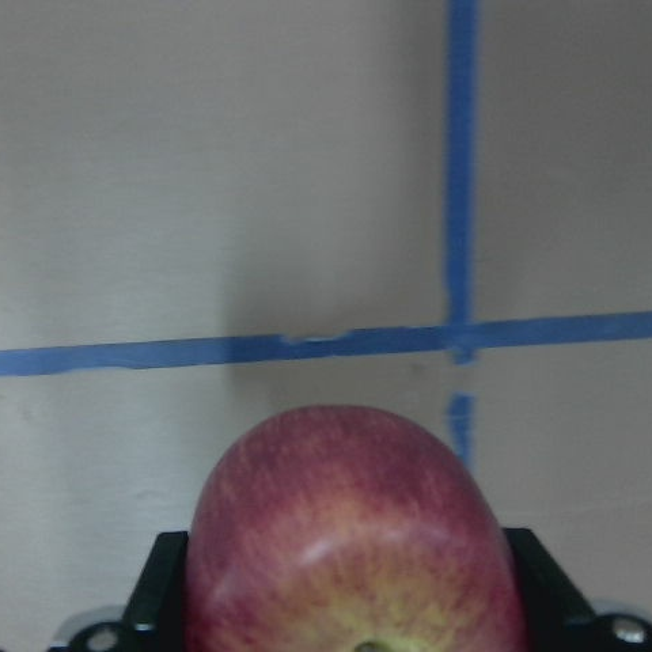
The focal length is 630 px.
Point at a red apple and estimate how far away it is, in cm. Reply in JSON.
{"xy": [345, 535], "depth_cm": 12.2}
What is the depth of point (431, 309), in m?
0.252
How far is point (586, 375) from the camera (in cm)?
26.1
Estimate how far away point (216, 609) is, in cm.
12.3
